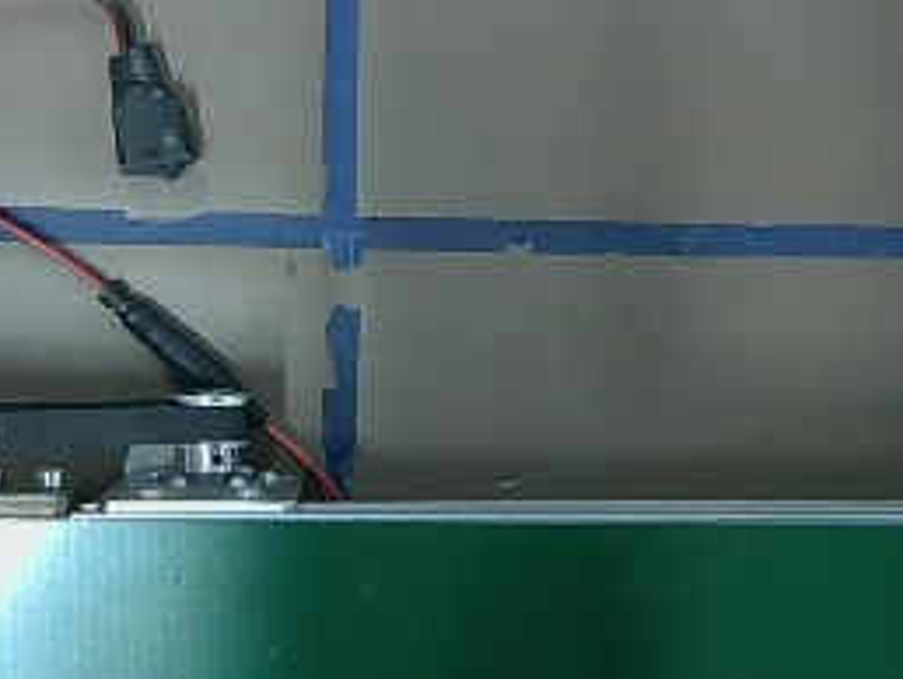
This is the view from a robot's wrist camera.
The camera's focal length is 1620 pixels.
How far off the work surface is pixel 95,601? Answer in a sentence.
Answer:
It's 7.2 centimetres up.
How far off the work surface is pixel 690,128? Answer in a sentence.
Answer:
It's 0.0 centimetres up.
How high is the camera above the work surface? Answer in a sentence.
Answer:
The camera is at 48.3 centimetres.
